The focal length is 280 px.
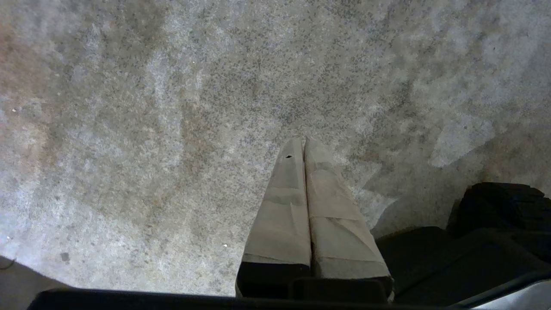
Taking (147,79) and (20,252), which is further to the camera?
(20,252)

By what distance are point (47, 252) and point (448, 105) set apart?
31.65 inches

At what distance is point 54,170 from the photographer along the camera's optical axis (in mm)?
507

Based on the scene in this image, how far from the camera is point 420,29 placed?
403mm

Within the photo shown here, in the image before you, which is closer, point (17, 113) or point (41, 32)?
point (41, 32)

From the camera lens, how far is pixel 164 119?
1.521ft

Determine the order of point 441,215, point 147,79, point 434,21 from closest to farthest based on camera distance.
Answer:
point 434,21
point 147,79
point 441,215

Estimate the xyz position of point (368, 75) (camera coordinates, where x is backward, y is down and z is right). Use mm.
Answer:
(-428, -128, 142)

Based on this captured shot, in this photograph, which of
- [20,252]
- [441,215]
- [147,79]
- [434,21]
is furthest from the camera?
[20,252]

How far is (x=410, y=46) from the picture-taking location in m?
0.411

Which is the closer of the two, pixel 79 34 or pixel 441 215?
pixel 79 34

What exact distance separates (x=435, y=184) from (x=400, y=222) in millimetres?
93

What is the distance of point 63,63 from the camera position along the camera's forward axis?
0.441 meters

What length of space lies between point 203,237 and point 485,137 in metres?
0.523

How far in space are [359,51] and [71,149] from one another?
51.2 cm

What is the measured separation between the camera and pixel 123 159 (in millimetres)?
491

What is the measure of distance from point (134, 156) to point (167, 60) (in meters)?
0.177

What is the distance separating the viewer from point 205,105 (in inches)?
17.82

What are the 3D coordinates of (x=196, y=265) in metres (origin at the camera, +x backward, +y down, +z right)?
(-0.563, 0.213, -0.161)

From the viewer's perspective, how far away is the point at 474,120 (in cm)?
44.4

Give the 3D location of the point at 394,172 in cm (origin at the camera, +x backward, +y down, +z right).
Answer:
(-48.0, 2.2, 20.3)

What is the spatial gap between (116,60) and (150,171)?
7.43 inches

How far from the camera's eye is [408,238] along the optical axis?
0.462 metres
